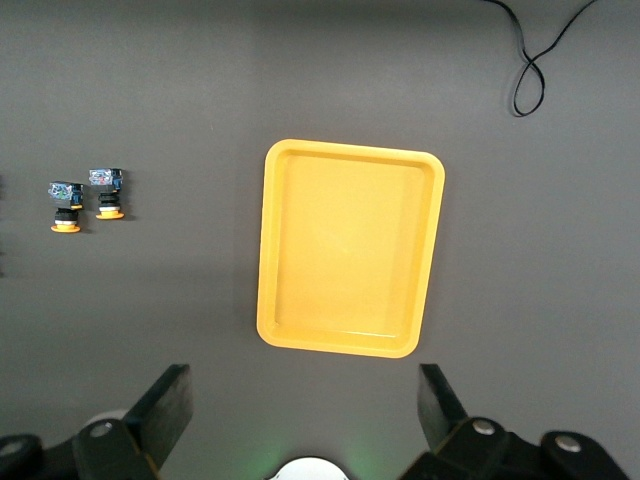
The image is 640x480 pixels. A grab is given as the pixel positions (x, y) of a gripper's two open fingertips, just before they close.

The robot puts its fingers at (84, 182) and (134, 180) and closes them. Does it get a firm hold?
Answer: Yes

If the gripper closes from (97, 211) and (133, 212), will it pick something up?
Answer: Yes

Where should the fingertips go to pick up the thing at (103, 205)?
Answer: [[88, 183], [130, 185]]

